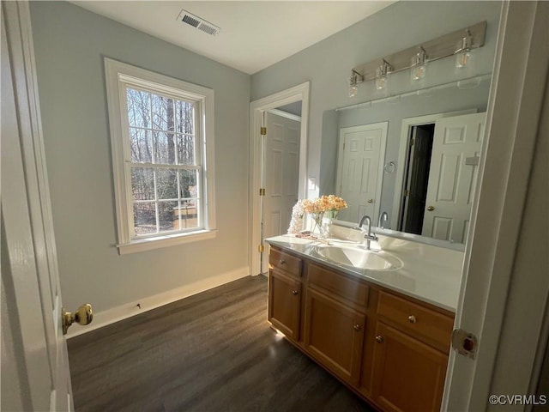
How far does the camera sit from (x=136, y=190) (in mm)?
2131

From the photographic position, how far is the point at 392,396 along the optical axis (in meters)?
1.21

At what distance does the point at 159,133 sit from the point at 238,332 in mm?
1983

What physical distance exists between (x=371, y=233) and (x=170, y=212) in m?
1.94

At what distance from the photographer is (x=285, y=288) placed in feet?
5.89

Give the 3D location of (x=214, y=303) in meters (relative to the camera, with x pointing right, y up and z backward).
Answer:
(-0.63, -1.02, -2.40)

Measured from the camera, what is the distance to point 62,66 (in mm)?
1634

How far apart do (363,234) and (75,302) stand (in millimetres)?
2390

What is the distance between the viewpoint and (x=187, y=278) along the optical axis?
8.23 ft

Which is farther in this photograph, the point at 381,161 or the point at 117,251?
the point at 117,251

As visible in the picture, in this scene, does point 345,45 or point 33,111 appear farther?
point 345,45

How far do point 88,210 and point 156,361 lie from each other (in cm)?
129

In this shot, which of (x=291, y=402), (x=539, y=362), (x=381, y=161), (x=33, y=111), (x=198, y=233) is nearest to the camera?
(x=539, y=362)

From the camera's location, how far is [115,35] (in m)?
1.83

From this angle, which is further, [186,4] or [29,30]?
[186,4]

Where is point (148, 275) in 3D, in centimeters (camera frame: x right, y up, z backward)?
(-123, -68, -224)

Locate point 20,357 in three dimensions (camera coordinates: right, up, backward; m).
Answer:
(-0.34, -0.20, -0.31)

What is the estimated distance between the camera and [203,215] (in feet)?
8.54

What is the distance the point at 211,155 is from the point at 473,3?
225cm

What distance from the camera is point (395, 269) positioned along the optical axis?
1.34m

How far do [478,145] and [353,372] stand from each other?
1505 millimetres

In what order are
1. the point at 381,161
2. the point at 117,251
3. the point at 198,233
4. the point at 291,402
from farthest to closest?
the point at 198,233 → the point at 117,251 → the point at 381,161 → the point at 291,402

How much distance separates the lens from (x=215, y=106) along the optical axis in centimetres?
248
